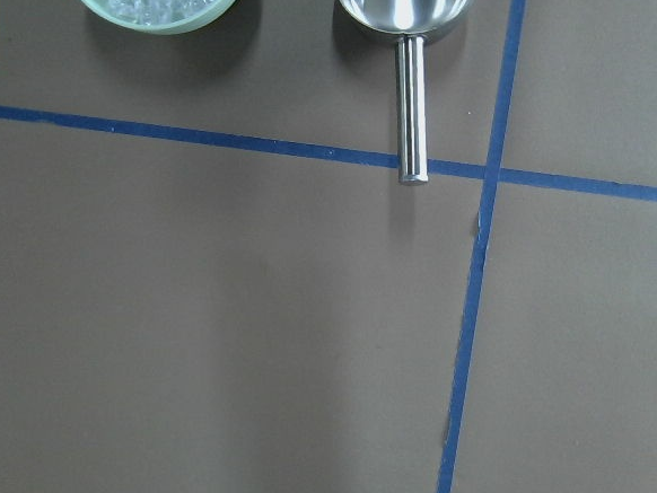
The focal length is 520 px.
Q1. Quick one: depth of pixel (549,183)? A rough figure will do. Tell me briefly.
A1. It's about 15 in away.

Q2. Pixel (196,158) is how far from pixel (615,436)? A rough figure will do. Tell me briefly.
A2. I'd say 15 in.

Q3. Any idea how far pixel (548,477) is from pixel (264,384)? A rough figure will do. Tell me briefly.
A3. Around 9 in, point to point.

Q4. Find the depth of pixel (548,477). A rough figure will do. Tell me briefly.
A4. It's roughly 15 in from the lens.

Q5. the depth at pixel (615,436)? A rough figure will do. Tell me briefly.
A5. 15 in, roughly.

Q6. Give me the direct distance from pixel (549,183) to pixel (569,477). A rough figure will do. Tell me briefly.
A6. ~9 in

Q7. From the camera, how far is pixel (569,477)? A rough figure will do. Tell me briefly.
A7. It's 15 in away.

